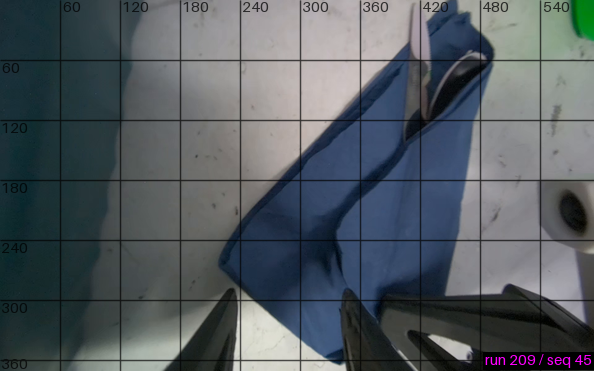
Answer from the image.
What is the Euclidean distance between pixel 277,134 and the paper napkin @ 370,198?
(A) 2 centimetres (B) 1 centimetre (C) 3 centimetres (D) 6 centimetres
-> D
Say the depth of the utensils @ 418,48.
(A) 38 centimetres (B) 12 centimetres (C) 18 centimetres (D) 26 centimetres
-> B
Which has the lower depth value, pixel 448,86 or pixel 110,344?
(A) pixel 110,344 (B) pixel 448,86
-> A
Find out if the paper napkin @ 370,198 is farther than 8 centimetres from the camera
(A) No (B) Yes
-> B
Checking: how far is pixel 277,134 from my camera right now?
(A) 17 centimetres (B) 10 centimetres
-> B
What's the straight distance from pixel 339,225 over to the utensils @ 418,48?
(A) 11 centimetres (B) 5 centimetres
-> A
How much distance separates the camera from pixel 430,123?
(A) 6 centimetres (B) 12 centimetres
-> B
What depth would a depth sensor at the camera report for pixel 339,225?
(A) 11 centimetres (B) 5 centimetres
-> A
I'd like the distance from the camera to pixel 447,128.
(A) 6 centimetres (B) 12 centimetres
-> B
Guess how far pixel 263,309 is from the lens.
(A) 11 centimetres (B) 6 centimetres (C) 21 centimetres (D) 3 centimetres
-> A
